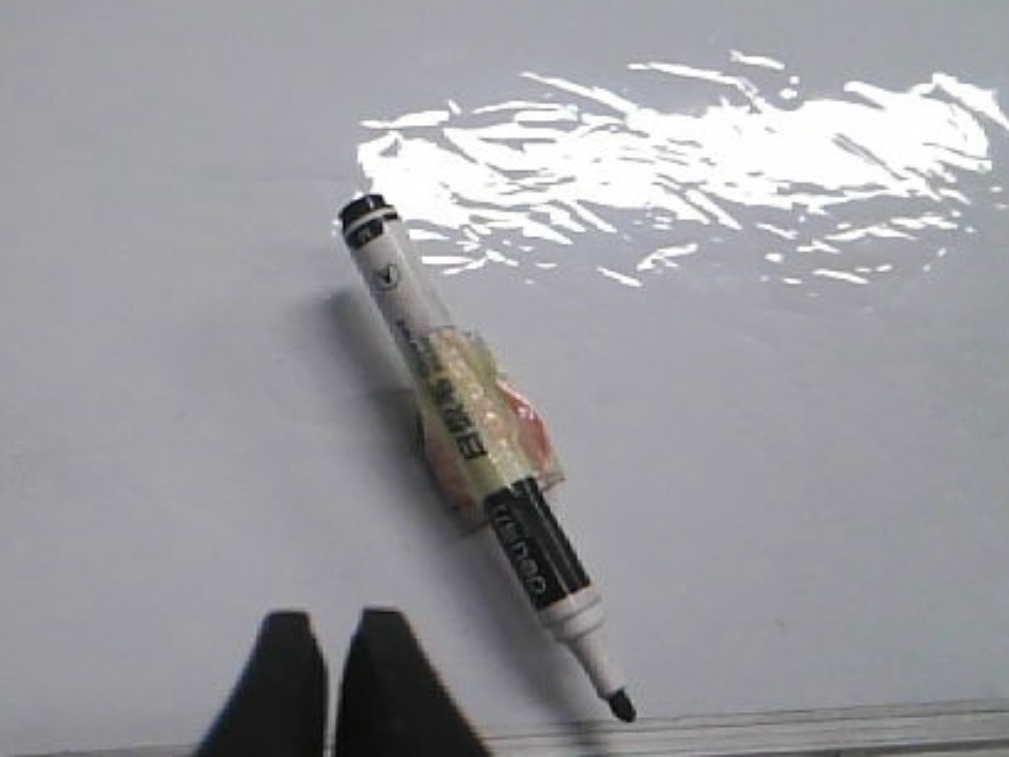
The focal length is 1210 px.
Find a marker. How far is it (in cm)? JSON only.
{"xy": [465, 403], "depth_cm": 28.2}
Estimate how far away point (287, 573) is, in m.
0.293
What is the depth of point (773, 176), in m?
0.336
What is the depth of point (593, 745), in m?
0.280
